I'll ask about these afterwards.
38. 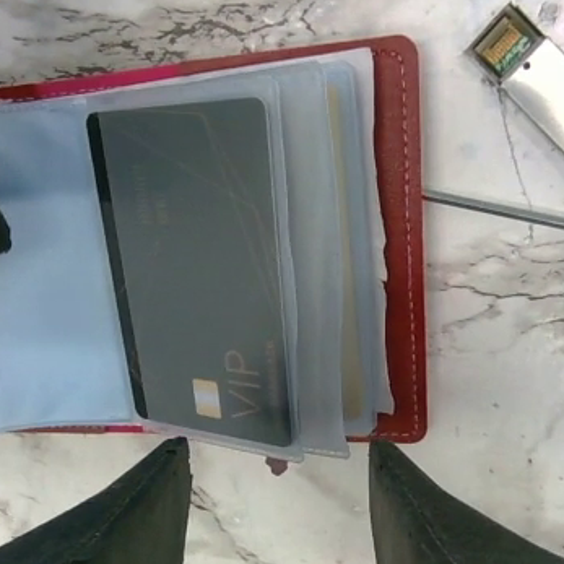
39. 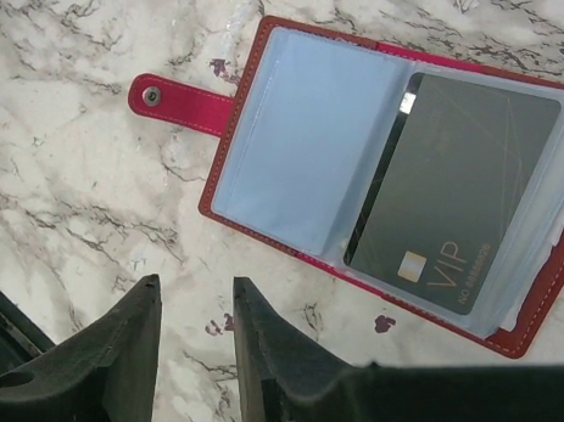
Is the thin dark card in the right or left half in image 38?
left
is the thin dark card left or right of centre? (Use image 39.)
right
